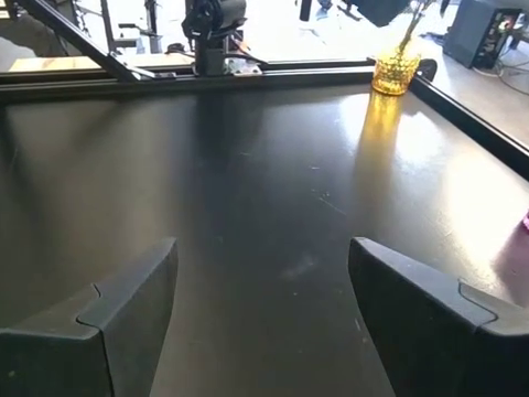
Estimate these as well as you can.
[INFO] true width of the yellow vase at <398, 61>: 66 mm
